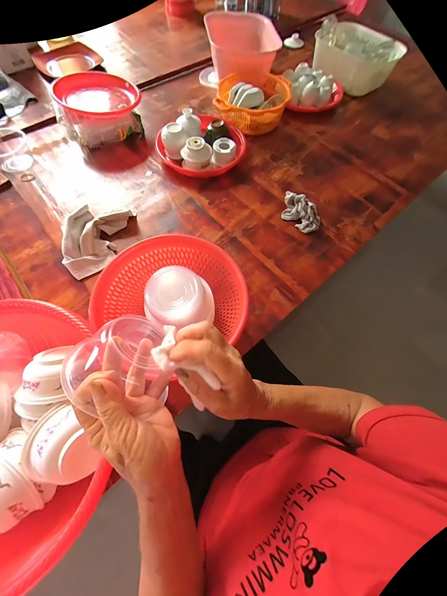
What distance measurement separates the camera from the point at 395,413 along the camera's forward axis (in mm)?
276

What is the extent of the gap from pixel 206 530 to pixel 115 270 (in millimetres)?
433

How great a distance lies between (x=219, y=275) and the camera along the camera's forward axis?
1.509 feet

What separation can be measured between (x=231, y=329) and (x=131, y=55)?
46.28 inches

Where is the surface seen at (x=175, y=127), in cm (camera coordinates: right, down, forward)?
(-12.7, -45.4, 60.8)

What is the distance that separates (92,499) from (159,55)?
128.0cm

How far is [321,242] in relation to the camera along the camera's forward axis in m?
0.561

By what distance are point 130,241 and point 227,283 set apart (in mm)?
267

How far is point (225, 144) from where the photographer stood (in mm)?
628

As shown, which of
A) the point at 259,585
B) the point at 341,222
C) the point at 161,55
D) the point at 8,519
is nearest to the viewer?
the point at 259,585

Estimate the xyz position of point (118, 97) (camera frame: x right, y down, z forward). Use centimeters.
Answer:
(-30.5, -58.2, 66.1)

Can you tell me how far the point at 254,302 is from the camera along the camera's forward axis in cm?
49.0

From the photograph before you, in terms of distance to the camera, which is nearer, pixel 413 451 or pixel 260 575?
pixel 260 575

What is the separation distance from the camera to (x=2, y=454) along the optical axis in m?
0.302

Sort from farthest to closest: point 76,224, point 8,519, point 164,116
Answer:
point 164,116 > point 76,224 > point 8,519

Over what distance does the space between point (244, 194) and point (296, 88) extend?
1.572ft

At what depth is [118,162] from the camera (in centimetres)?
63.4

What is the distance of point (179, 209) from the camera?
0.586m

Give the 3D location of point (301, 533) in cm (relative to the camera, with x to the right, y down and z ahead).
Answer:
(7.1, 21.3, 20.7)

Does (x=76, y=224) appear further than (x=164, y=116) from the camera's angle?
No

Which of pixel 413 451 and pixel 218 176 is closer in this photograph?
pixel 413 451

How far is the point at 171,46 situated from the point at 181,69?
7.01 inches

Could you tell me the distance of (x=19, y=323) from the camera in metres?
0.355
